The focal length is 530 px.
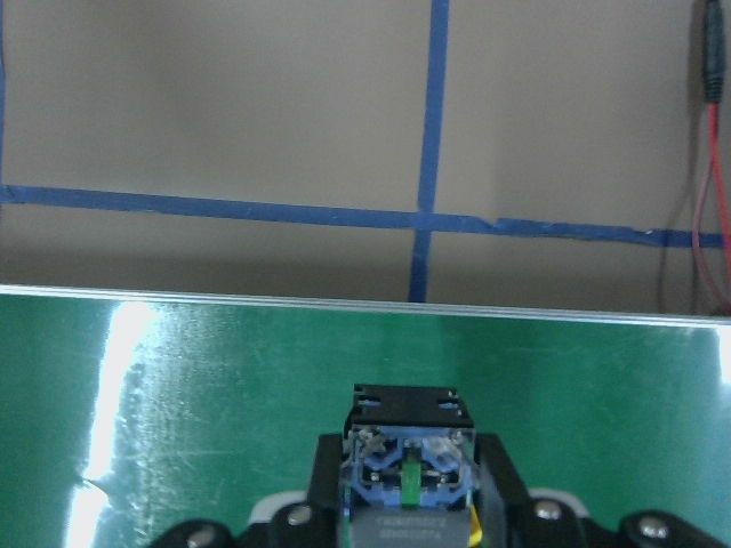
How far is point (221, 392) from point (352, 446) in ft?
0.420

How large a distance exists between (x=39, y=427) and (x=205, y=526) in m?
0.196

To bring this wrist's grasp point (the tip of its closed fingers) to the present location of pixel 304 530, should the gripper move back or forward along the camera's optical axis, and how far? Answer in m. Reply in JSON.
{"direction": "back", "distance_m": 0.053}

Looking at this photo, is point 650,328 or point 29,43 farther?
point 29,43

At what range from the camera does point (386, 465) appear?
0.147 metres

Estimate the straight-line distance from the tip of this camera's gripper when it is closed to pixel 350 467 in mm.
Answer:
22

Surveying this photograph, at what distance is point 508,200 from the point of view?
12.83 inches

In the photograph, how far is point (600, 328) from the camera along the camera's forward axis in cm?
26.5

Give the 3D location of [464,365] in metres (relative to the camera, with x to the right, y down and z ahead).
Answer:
(0.046, 0.048, 0.265)

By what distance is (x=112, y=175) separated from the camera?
312 mm

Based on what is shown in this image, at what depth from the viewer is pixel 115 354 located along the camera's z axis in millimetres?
253

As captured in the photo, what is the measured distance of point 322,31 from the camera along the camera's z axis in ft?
1.024

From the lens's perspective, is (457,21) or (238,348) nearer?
(238,348)

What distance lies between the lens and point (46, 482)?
0.253 meters

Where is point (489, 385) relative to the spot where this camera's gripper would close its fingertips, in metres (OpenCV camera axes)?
(0.048, -0.002, 0.106)

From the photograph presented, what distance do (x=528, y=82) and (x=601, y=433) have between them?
8.07 inches

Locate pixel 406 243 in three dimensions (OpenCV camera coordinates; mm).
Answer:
(21, -16, 325)

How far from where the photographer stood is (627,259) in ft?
1.091

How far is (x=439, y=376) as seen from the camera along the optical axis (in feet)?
0.868

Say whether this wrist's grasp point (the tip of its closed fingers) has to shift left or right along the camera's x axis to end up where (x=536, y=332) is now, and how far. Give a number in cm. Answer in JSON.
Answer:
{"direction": "right", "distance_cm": 7.1}

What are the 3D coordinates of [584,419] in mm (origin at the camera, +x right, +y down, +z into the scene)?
(108, 76, 269)

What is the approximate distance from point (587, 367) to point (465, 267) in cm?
9.4

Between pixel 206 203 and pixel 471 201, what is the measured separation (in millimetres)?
161

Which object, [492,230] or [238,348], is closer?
[238,348]

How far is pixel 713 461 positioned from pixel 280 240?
26.6 cm
